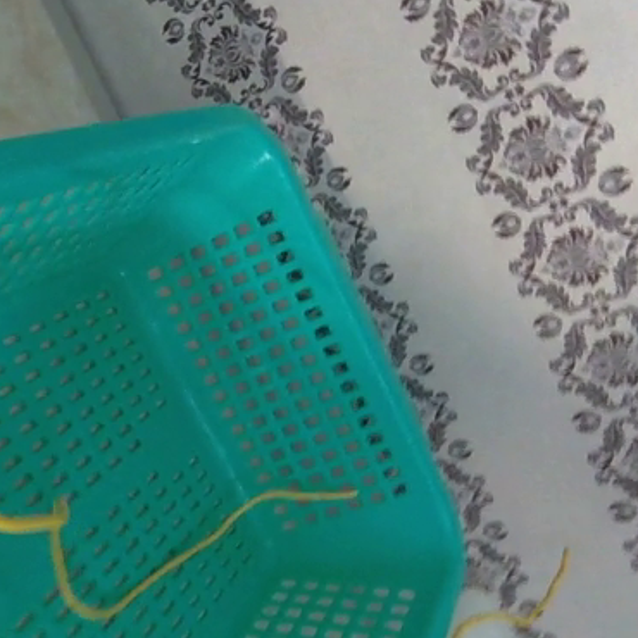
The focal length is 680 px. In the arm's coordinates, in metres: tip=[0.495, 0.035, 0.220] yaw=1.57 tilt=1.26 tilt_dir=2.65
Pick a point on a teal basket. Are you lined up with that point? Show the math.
Teal basket: pixel (111, 316)
Spot straight below the gripper: left of the image
Gap right in the image ~ 0.099 m
Gap up in the image ~ 0.172 m
Image right, in the arm's axes = (cos(yaw), sin(yaw)) = (cos(1.57), sin(1.57)) = (0.001, 1.000)
Image up, in the arm's axes = (-sin(yaw), cos(yaw)) = (-1.000, 0.001)
Move = gap right * image right + gap up * image up = 0.099 * (0.001, 1.000) + 0.172 * (-1.000, 0.001) = (-0.172, 0.099) m
New position = tip + move = (0.495, 0.035) + (-0.172, 0.099) = (0.323, 0.134) m
Distance to move = sqrt((-0.172)**2 + 0.099**2) = 0.198 m
Lined up (within 0.02 m)? 0.198 >= 0.02, so no
